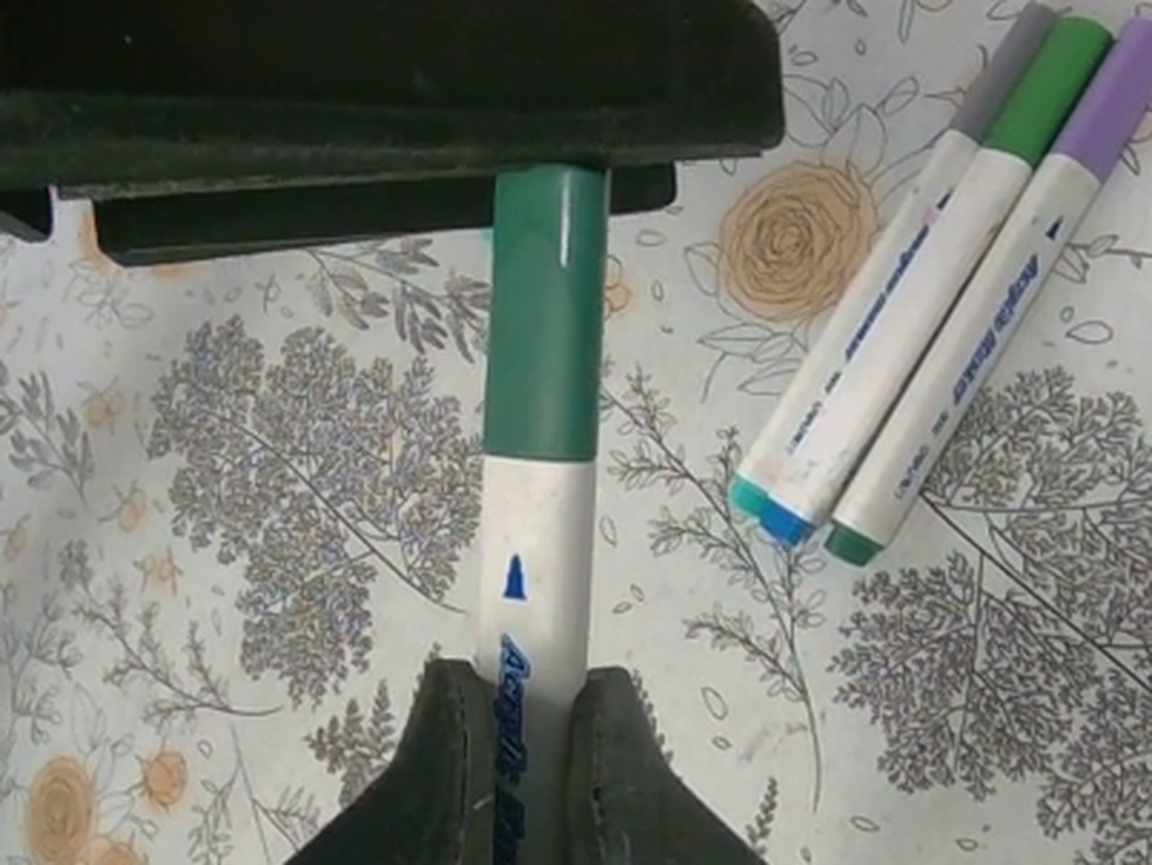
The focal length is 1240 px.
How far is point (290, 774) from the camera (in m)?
0.357
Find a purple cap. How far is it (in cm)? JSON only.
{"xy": [1130, 75], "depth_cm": 24.4}
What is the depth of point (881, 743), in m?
0.260
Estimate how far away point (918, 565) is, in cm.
26.2
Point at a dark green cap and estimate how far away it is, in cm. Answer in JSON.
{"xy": [1047, 95], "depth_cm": 25.1}
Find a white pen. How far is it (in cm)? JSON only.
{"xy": [1064, 190], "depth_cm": 24.7}
